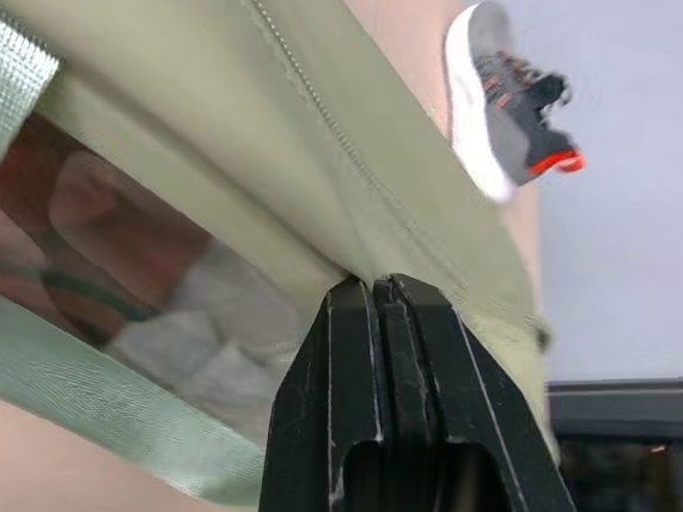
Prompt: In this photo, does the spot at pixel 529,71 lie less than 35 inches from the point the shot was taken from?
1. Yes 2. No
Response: 1. Yes

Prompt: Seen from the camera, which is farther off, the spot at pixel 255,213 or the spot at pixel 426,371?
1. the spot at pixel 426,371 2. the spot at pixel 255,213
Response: 2. the spot at pixel 255,213

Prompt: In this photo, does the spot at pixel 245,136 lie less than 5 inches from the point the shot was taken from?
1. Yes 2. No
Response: 1. Yes

